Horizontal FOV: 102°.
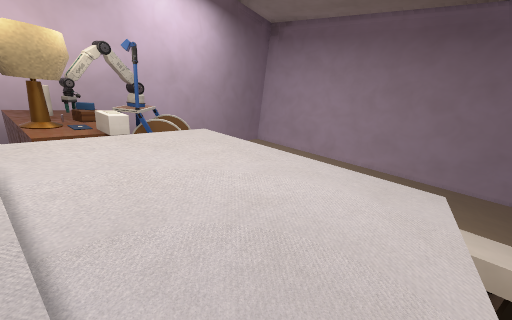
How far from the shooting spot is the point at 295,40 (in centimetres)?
438.4

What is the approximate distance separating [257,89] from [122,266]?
4840mm

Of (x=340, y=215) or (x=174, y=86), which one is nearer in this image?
(x=340, y=215)

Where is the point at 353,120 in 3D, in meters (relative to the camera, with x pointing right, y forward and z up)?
(1.891, 4.012, 0.766)

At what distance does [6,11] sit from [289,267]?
2.982m

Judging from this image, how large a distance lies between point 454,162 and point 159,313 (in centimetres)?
442.2

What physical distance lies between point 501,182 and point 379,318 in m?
4.273

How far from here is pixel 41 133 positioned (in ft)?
4.256

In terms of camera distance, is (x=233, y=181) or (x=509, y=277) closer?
(x=233, y=181)

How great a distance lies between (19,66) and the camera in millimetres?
1215

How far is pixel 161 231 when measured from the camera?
0.522 metres

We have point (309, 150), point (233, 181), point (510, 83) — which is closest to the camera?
point (233, 181)

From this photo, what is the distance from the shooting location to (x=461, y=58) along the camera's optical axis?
302.6cm

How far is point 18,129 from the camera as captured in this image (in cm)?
140.4

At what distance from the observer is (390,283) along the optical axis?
453mm

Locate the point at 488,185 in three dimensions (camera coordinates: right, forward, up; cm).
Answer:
(348.5, 310.0, -38.2)

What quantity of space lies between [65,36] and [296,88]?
12.346ft

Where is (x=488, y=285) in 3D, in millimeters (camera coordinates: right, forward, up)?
(1360, 1210, -734)

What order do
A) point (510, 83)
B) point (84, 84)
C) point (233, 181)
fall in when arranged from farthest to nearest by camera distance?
1. point (510, 83)
2. point (84, 84)
3. point (233, 181)

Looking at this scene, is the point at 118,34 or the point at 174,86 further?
the point at 174,86

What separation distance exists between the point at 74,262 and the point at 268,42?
522.7 centimetres

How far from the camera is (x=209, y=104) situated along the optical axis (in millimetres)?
3830

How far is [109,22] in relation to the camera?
92.33 inches
